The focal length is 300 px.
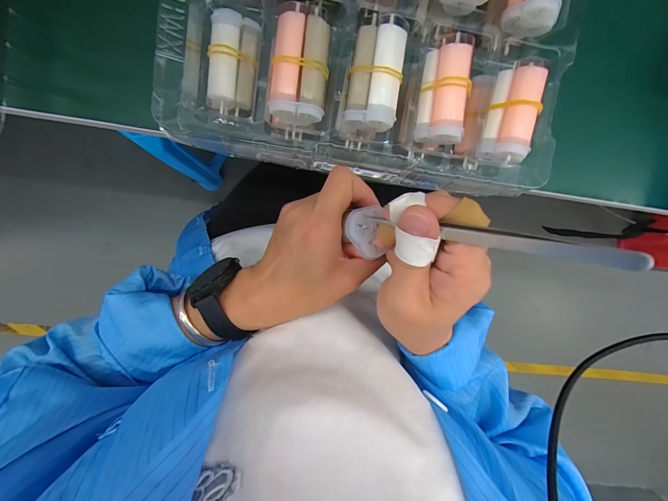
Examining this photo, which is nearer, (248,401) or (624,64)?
(248,401)

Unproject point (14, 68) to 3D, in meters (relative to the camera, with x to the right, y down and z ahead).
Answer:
(-0.257, -0.147, 0.235)

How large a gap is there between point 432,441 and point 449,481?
0.064 ft

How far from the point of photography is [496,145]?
226mm

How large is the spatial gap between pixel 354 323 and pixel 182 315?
0.459ft

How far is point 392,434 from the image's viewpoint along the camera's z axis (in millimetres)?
181

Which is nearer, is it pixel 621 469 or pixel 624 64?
pixel 624 64

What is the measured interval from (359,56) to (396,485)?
26.1 centimetres

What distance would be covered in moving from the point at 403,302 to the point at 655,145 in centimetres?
35.8

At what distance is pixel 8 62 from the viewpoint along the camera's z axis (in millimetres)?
230

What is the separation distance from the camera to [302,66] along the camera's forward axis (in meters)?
0.192

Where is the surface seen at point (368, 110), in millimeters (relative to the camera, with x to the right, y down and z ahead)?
(23, -95, 203)

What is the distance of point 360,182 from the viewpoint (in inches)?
8.27

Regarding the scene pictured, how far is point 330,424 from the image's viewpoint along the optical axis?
6.95 inches

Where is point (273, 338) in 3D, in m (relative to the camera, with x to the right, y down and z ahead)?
(-0.046, 0.066, 0.227)

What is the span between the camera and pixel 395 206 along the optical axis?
172mm

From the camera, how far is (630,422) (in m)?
1.506

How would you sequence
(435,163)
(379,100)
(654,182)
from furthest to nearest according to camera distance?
(654,182) → (435,163) → (379,100)

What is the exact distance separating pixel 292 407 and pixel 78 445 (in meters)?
0.129

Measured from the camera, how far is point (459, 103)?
0.209 meters

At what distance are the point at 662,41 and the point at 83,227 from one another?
1547 millimetres

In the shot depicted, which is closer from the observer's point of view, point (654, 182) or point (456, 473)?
point (456, 473)

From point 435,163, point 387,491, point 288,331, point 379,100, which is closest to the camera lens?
point 387,491
